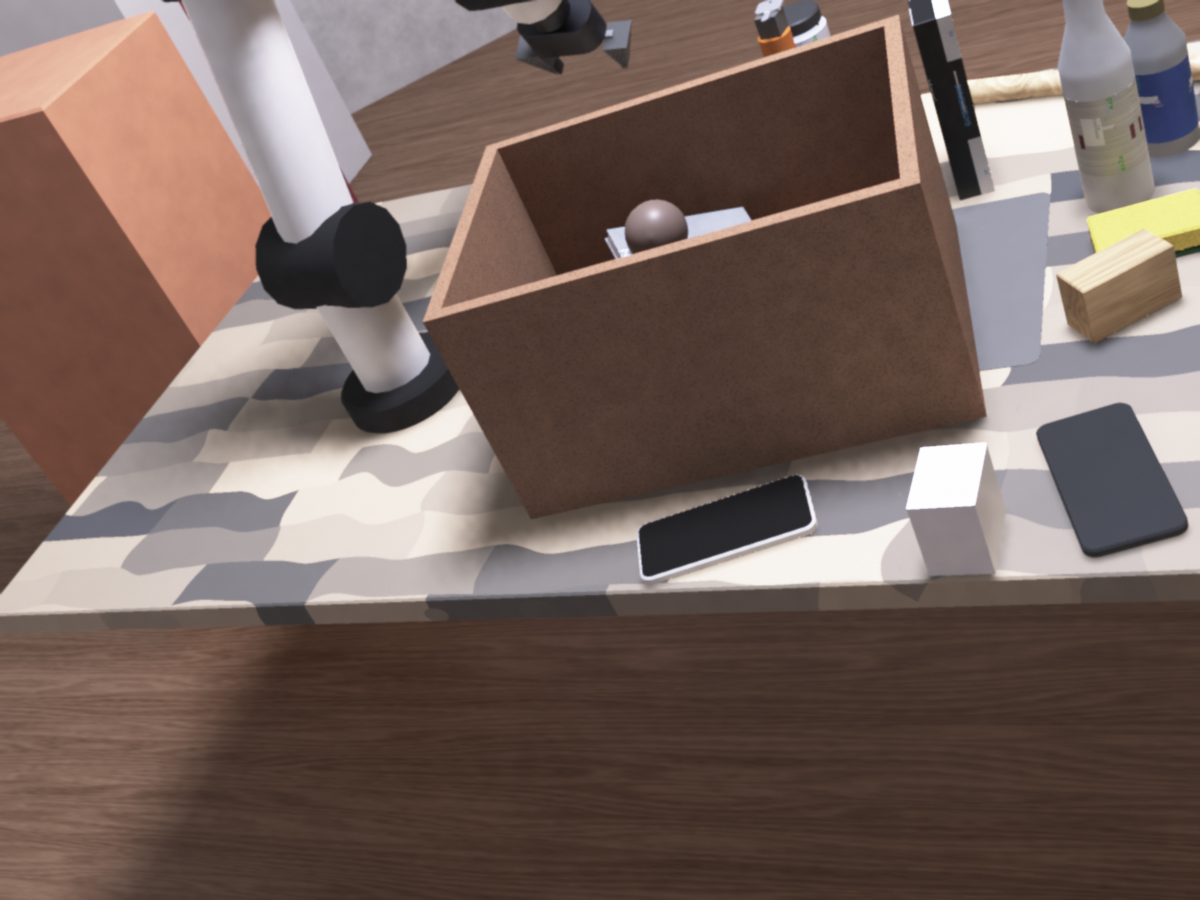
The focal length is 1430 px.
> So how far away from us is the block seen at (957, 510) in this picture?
0.98 metres
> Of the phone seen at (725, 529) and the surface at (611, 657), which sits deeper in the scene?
The surface at (611, 657)
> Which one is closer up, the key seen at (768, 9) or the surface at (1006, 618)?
The key seen at (768, 9)
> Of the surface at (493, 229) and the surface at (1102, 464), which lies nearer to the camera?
The surface at (1102, 464)
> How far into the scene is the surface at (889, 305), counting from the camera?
1.09 metres
